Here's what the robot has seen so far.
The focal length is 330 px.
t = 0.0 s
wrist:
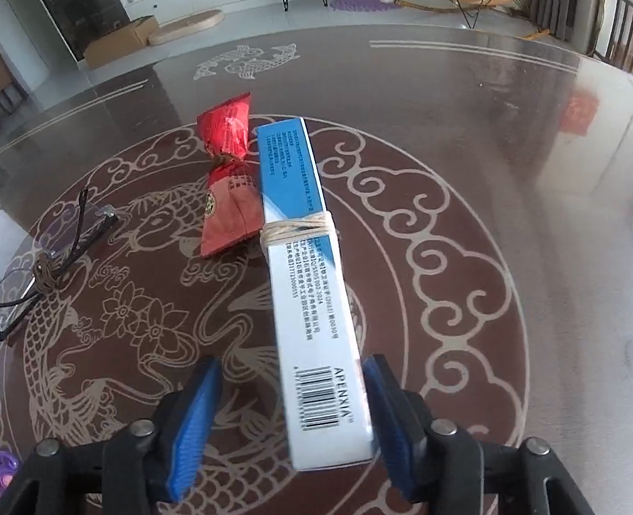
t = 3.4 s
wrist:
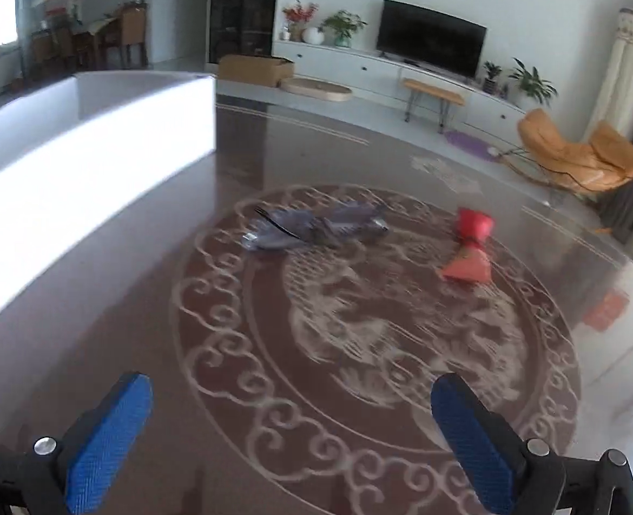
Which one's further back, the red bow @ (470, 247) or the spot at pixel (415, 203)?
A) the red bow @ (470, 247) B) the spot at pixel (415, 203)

B

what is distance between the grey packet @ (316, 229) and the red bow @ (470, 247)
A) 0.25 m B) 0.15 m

B

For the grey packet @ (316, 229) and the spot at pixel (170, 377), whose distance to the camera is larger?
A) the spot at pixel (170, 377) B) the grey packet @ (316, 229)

B

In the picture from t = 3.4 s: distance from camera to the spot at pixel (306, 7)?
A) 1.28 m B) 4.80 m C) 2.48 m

C

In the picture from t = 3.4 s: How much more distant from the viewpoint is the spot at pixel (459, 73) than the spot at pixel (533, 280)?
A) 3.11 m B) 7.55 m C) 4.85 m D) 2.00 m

D

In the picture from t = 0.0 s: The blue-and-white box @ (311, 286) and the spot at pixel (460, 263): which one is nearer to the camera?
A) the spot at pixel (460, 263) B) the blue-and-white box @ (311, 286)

B

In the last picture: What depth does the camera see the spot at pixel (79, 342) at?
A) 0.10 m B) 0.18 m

B

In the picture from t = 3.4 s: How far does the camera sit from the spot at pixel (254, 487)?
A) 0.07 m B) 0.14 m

B

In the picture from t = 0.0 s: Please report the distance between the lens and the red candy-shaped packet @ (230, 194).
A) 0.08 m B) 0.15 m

B

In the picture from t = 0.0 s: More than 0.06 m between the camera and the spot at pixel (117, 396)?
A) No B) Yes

B

